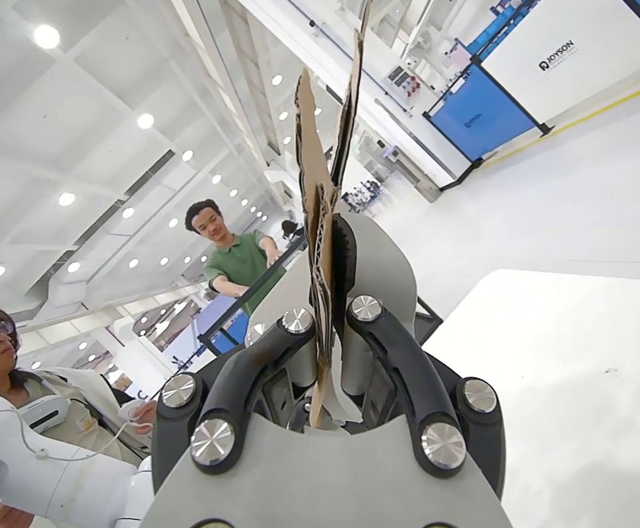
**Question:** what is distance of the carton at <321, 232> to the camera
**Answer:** 0.10 m

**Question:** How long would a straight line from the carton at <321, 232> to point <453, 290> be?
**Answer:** 2.33 m

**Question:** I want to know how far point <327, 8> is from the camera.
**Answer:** 2.78 m

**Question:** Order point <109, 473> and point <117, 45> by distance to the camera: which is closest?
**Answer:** point <109, 473>

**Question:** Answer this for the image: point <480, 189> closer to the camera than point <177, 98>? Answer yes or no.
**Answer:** yes

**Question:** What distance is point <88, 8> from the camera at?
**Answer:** 2.64 m

